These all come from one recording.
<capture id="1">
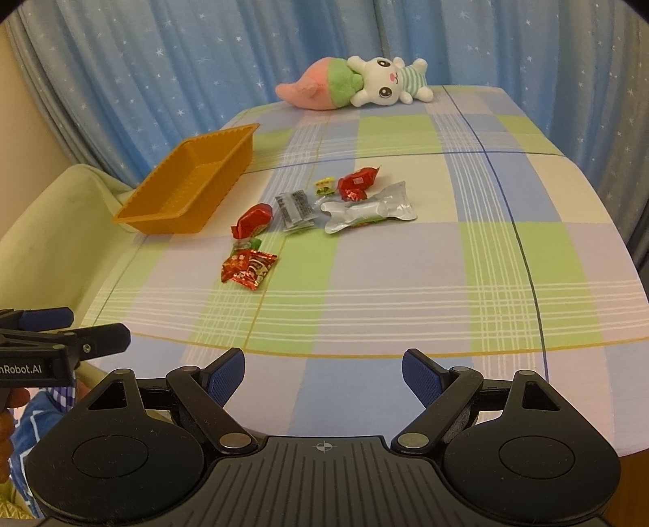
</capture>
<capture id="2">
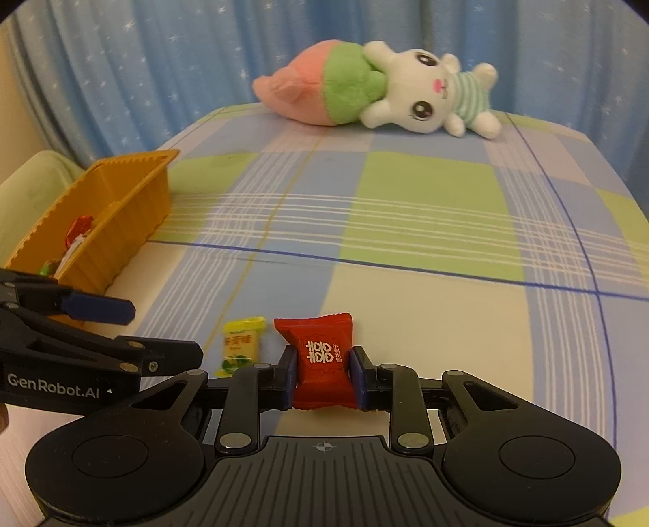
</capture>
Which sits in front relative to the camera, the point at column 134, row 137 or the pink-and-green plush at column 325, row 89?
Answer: The pink-and-green plush at column 325, row 89
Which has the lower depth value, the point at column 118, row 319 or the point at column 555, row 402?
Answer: The point at column 555, row 402
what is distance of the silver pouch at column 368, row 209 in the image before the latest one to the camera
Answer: About 0.359 m
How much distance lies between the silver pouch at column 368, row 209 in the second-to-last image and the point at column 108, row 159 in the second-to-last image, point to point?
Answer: About 1.400 m
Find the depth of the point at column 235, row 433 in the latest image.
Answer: About 0.059 m
